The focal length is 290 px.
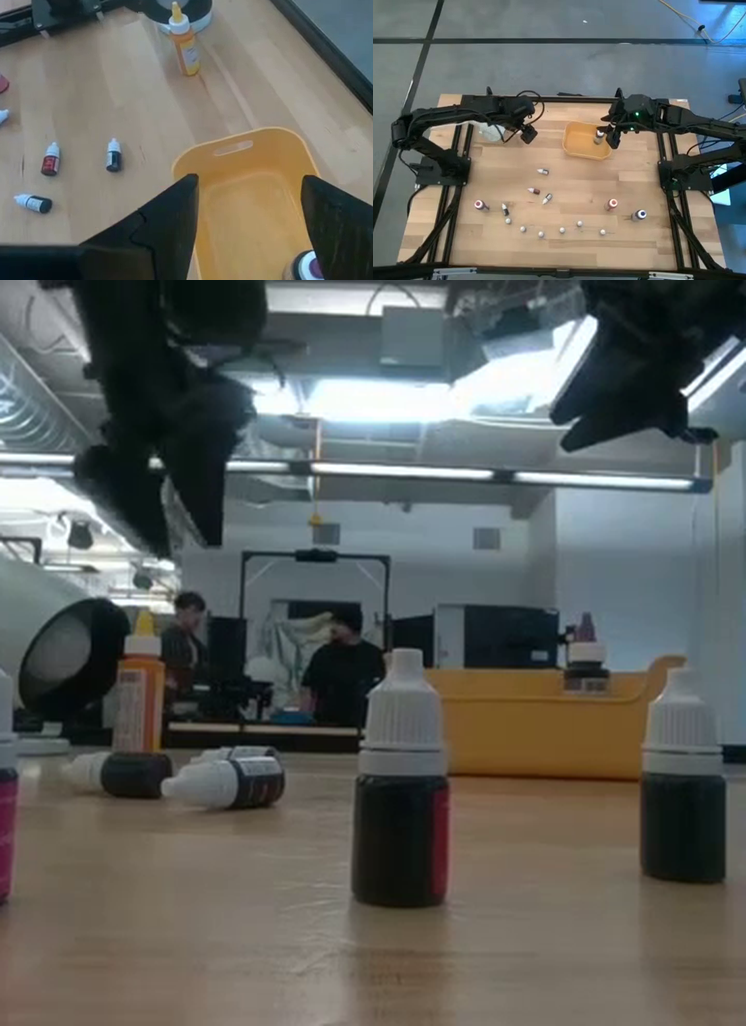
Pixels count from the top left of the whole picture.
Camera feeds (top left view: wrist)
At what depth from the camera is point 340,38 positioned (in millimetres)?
1616

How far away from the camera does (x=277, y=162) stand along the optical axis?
34.6cm

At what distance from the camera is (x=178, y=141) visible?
415 mm

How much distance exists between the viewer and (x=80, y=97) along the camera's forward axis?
1.618ft

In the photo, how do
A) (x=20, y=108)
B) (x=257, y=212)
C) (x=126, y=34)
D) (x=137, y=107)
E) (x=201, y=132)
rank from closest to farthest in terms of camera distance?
1. (x=257, y=212)
2. (x=201, y=132)
3. (x=137, y=107)
4. (x=20, y=108)
5. (x=126, y=34)

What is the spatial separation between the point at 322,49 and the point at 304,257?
34.4 centimetres

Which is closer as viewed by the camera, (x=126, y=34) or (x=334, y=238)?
(x=334, y=238)

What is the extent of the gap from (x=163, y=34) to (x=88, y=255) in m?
0.543

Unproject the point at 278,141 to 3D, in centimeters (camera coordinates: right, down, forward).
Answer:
(10.5, 0.2, 31.9)

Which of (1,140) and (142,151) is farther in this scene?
(1,140)

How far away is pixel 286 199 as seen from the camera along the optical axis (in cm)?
34.0

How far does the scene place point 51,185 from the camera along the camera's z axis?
1.371 ft

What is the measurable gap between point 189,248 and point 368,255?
0.166 feet

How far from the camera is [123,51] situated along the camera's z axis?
0.534 metres

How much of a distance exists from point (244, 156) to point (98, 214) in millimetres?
199

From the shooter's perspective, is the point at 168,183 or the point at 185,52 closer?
the point at 168,183

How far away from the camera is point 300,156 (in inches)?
11.73

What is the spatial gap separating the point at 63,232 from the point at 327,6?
6.591 ft

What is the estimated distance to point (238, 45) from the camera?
49.2 centimetres

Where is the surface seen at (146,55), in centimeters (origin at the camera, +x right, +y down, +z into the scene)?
(-6.7, -14.7, 51.8)

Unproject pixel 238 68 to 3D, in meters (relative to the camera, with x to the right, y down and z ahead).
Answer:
(0.086, -0.116, 0.465)

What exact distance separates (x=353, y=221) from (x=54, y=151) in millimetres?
425

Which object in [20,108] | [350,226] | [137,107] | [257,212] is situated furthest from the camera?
[20,108]
